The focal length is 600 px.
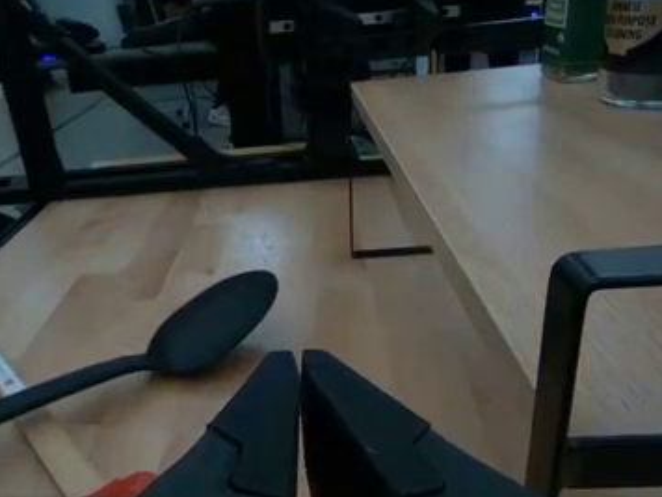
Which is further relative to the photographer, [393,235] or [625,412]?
[393,235]

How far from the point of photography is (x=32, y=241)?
2.033ft

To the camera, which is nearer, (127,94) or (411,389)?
(411,389)

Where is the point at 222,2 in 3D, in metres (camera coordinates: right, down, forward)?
(-0.196, -0.437, 1.077)

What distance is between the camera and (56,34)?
2.194 ft

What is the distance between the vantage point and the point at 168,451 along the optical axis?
324 millimetres

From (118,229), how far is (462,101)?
15.72 inches

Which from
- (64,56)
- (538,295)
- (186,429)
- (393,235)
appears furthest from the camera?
(64,56)

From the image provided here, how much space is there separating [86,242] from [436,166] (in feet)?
1.462

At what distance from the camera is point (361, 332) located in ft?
1.421

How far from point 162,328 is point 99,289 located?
0.131 m

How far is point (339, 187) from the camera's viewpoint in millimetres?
723

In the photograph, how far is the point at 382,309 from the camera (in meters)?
0.460

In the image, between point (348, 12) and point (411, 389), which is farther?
point (348, 12)

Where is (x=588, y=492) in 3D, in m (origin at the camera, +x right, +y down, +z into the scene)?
(0.051, 0.049, 0.128)

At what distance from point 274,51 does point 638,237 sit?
41.2 centimetres

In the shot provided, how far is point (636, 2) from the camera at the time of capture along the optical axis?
331 millimetres

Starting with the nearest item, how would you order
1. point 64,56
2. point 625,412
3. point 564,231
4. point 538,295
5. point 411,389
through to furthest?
point 625,412, point 538,295, point 564,231, point 411,389, point 64,56

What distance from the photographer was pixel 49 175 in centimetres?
73.5

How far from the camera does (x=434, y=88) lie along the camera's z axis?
17.37 inches

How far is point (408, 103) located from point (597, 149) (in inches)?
5.60

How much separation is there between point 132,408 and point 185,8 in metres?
0.986

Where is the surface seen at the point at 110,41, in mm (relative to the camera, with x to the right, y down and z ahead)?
(-437, -410, 1165)
